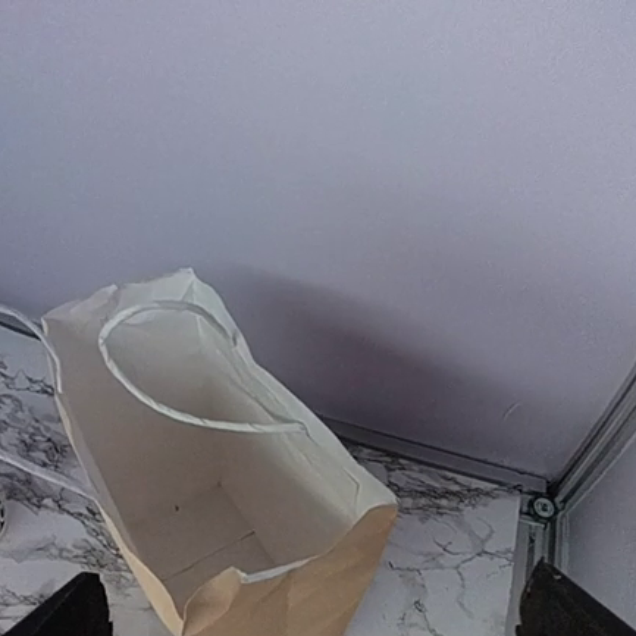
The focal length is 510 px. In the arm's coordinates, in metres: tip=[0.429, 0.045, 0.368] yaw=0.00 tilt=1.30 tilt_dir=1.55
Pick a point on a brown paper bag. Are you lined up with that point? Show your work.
Brown paper bag: pixel (250, 528)
Going straight down, the gripper lands: below the image
Error right in the image: about -0.029 m
Error up in the image: about 0.203 m
Image right, in the arm's axes = (cos(yaw), sin(yaw)) = (cos(0.00), sin(0.00)) = (1.000, 0.000)
Image up, in the arm's axes = (-sin(yaw), cos(yaw)) = (0.000, 1.000)
Move = error right * image right + error up * image up = -0.029 * (1.000, 0.000) + 0.203 * (0.000, 1.000) = (-0.029, 0.203) m
New position = tip + move = (0.429, 0.045) + (-0.029, 0.203) = (0.400, 0.248) m
Length of the move = sqrt((-0.029)^2 + 0.203^2) = 0.205 m
Lined up (within 0.02 m)? 0.205 >= 0.02, so no
